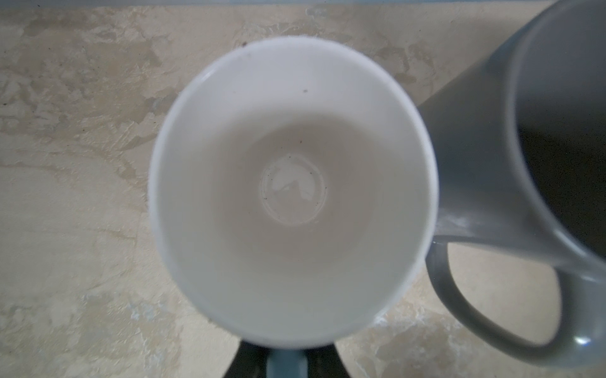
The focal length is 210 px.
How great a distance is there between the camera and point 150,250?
160 millimetres

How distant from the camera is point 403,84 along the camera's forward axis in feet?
0.591

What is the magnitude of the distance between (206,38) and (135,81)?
67mm

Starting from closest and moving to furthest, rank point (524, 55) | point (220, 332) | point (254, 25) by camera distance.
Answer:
1. point (524, 55)
2. point (220, 332)
3. point (254, 25)

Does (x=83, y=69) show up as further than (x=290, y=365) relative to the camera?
Yes

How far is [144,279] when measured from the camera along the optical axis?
0.157m

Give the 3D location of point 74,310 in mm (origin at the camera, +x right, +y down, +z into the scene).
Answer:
(-157, 88, 154)

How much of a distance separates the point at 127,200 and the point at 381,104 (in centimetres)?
18.5

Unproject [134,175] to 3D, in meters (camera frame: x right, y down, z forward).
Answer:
(-0.121, -0.005, 0.165)

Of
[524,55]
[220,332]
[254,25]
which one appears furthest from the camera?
[254,25]

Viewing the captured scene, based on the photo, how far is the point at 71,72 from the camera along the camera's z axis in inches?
6.79

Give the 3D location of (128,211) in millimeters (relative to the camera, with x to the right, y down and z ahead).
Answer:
(-124, 21, 162)

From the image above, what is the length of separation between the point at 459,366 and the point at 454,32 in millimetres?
255

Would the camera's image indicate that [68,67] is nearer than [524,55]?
No

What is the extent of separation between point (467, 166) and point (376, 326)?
139 mm

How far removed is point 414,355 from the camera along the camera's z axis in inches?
6.22

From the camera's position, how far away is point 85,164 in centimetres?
16.5

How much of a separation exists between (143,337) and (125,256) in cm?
5.6

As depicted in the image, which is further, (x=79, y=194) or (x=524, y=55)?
(x=79, y=194)

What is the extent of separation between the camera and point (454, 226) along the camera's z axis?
88 mm

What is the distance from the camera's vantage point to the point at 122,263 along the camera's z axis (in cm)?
15.8

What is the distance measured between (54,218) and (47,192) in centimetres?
2.0

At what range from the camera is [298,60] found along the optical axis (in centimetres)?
6.4
